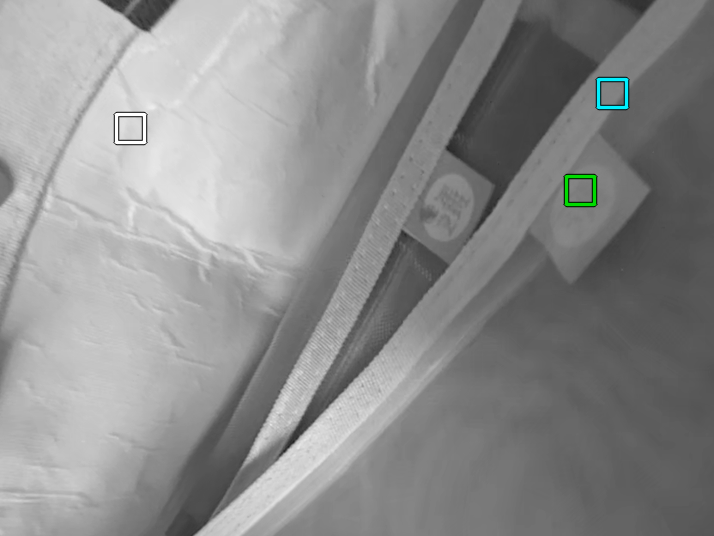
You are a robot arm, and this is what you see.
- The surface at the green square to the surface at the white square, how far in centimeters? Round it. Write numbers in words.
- twelve centimetres
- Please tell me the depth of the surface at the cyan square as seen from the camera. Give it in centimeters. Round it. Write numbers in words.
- eleven centimetres
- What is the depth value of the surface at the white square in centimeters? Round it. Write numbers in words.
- seventeen centimetres
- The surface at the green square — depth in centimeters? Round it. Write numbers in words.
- twelve centimetres
